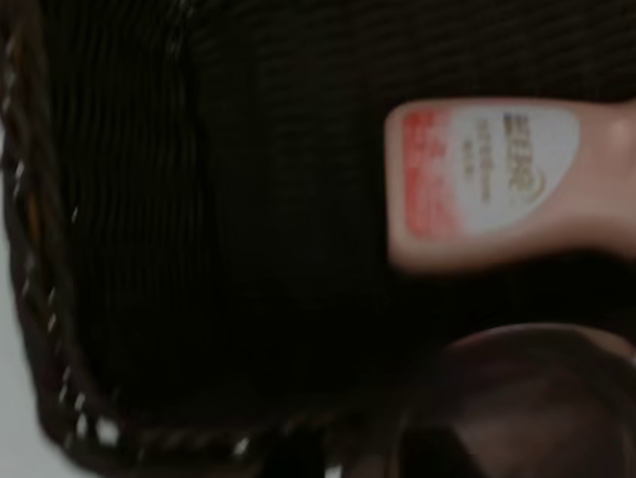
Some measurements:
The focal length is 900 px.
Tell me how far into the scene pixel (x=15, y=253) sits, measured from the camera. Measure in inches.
Around 9.2 inches
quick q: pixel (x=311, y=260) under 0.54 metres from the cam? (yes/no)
Yes
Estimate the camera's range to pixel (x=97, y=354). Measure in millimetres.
Around 234 millimetres
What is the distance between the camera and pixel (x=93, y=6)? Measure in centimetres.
Around 27.4 centimetres
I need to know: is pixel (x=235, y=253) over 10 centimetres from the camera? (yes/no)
Yes
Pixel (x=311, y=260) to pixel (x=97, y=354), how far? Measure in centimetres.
Around 10.1 centimetres
